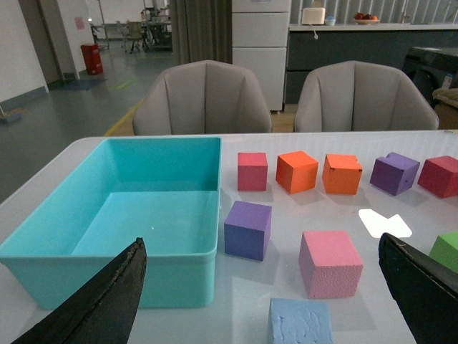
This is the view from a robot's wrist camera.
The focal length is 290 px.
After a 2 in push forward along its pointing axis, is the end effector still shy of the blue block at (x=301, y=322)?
yes
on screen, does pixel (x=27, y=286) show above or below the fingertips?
below
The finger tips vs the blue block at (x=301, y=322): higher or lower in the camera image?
higher
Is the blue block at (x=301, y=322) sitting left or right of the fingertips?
right
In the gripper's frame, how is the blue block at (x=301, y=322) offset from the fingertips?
2.4 in right / 7.5 in down / 3.6 in forward
